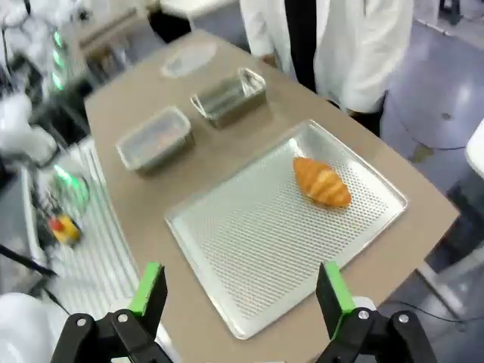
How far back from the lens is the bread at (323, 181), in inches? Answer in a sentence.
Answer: The camera is separated from the bread at (323, 181) by 19.4 in.
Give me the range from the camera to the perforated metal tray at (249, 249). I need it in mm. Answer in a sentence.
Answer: Looking through the camera, the perforated metal tray at (249, 249) is about 506 mm away.
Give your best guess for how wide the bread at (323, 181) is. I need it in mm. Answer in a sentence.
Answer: Side to side, the width of the bread at (323, 181) is about 73 mm.
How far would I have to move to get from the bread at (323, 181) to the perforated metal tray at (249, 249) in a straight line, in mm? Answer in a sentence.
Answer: Taking depth into account, the bread at (323, 181) and the perforated metal tray at (249, 249) are 186 mm apart.
